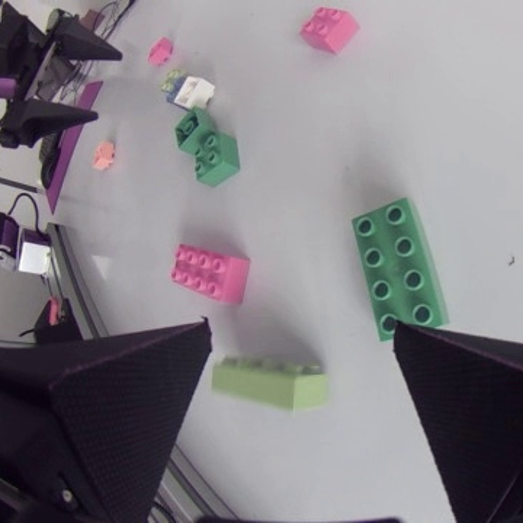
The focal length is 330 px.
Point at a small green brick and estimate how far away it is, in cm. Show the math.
Location: (404, 292)
Endpoints: (366, 277), (431, 260)
Size in the image = sqrt((431 - 366)^2 + (277 - 260)^2) = 67 px
Actual size ≈ 3.2 cm
Distance = focal length * actual size / size in the image = 330 * 3.2 / 67 = 15.8 cm
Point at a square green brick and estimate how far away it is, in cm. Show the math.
Location: (218, 153)
Endpoints: (217, 132), (217, 185)
Size in the image = 185 - 132 = 53 px
Actual size ≈ 4.1 cm
Distance = focal length * actual size / size in the image = 330 * 4.1 / 53 = 25.5 cm
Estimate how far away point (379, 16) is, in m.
0.201
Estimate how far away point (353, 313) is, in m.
0.177
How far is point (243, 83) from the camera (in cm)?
27.1
